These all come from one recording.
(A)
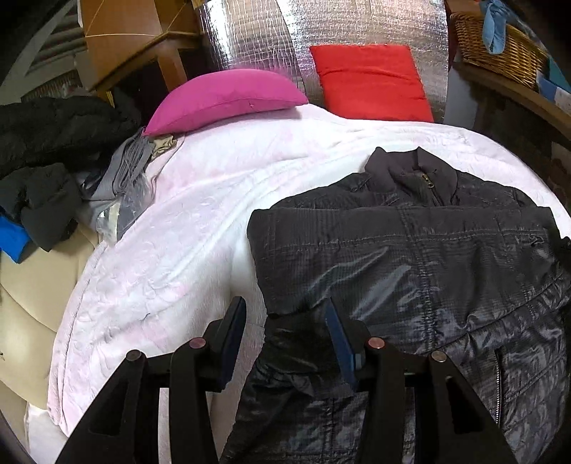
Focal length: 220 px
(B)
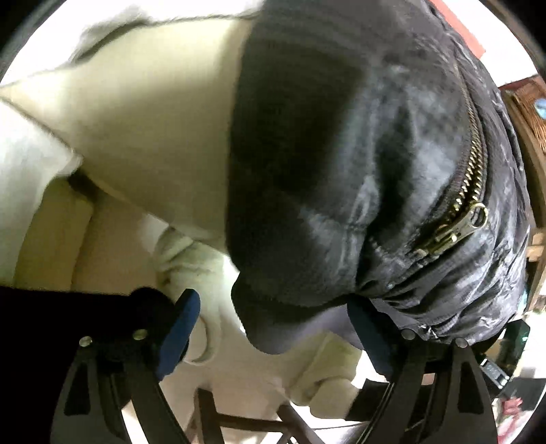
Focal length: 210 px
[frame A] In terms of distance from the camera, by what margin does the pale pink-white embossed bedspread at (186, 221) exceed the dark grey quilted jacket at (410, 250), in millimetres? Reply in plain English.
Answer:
Relative to the camera, the pale pink-white embossed bedspread at (186, 221) is deeper than the dark grey quilted jacket at (410, 250) by 191mm.
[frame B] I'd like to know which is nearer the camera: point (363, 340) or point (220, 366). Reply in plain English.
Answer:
Of the two, point (363, 340) and point (220, 366), the one nearest the camera is point (363, 340).
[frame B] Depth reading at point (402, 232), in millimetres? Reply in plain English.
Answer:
The camera's distance to point (402, 232) comes out to 49mm.
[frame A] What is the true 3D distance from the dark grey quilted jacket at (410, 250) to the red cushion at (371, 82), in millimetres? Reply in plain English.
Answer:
The vector from the dark grey quilted jacket at (410, 250) to the red cushion at (371, 82) has a length of 681mm.
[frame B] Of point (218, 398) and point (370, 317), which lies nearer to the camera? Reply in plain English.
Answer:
Of point (218, 398) and point (370, 317), the shallower in depth is point (370, 317).
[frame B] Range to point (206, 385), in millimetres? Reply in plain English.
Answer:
As far as I can tell, point (206, 385) is 462mm from the camera.
